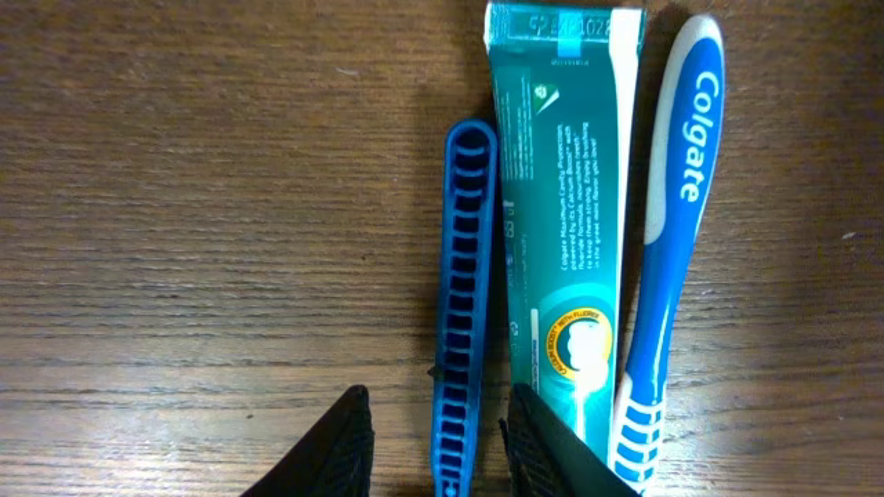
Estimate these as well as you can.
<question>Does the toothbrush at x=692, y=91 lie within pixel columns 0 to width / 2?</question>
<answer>No.</answer>
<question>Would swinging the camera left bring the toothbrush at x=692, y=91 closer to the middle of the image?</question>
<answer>No.</answer>
